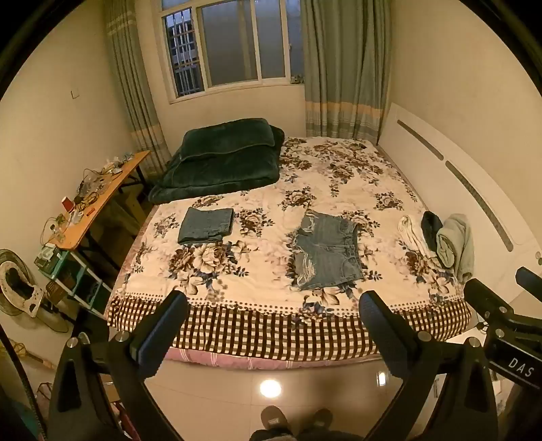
Report the depth value at point x=136, y=199. Use cm. A rough figure will do. Spell it out.
Answer: two hundred six centimetres
Quick one: depth of point x=255, y=171, in cm? A rough figure will do. Spell it out.
Answer: one hundred thirty-five centimetres
Between point x=369, y=138 and point x=255, y=171, how far is it, in cm? A rough figure will do. Spell it out.
Answer: one hundred thirty-seven centimetres
More than 330 centimetres between the camera and point x=340, y=146? Write 1 for yes and 0 for no.
Answer: 0
Need to know the nearer one: point x=231, y=279 or point x=369, y=138.
Answer: point x=231, y=279
How far is point x=442, y=170 from me, looking through this camera, in cm? A rough figure will do. Spell it out.
Answer: ninety-nine centimetres
